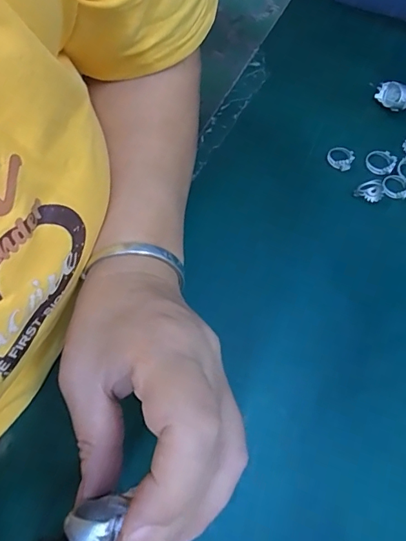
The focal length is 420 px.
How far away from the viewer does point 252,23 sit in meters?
1.404

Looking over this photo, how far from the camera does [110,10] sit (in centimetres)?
17.8

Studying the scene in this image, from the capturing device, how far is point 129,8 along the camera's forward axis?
17.9 centimetres

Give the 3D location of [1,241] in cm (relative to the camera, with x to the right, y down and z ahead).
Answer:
(-8.1, -1.4, 18.0)

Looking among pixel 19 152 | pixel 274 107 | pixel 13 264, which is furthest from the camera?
pixel 274 107

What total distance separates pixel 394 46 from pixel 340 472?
14.75 inches

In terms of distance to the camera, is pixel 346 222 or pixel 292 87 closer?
pixel 346 222

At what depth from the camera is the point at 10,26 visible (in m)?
0.132

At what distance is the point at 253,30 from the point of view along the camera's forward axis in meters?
1.402

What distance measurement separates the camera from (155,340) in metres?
0.175

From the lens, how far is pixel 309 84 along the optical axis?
370mm

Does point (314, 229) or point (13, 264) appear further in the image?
point (314, 229)

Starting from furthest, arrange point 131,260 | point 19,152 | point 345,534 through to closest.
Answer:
point 345,534, point 131,260, point 19,152

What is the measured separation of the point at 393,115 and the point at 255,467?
0.296 meters

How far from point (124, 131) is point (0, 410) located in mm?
169

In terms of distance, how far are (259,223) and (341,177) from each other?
8.2cm

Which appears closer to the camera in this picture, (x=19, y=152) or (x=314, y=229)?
(x=19, y=152)

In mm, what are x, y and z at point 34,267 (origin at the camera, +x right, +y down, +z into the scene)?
(-74, -4, 200)

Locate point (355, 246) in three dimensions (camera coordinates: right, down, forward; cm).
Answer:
(11.7, -2.0, 31.4)

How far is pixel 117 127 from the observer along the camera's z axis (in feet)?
0.788

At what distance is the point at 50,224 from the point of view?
195 millimetres

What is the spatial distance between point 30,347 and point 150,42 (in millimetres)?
168

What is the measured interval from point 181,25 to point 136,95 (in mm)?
51
